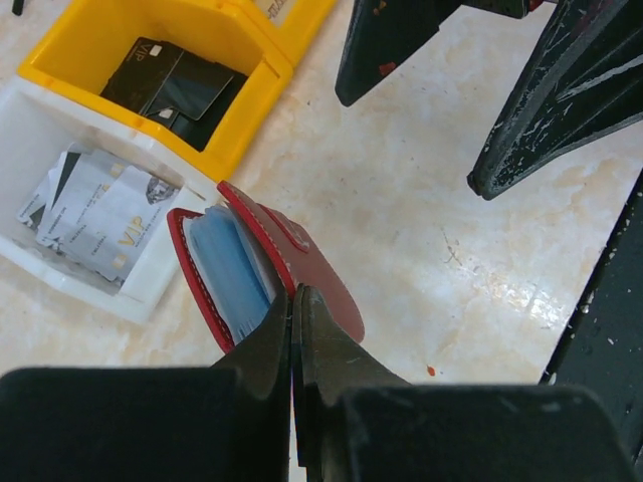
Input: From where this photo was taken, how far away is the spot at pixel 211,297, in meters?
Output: 0.156 m
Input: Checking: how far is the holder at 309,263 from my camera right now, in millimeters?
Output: 167 mm
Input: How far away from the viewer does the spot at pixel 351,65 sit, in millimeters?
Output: 206 mm
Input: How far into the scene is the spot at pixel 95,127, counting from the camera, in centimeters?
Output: 30.5 cm
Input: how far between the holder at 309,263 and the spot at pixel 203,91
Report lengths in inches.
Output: 10.6 in
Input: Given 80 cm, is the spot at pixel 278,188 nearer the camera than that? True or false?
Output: true
